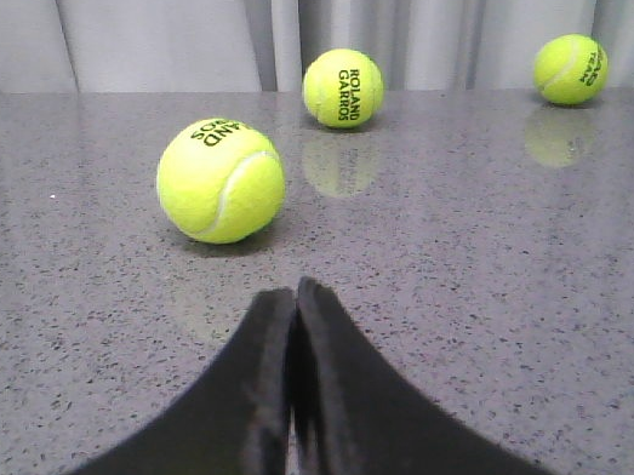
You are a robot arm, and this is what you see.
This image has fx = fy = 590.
Is it the spot at (164, 171) or the spot at (10, 207) that's farther from the camera? -> spot at (10, 207)
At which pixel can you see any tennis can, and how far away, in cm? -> Not in this picture.
Give a pixel on a tennis ball, and its distance along the optical axis in cm. -> (222, 181), 29 cm
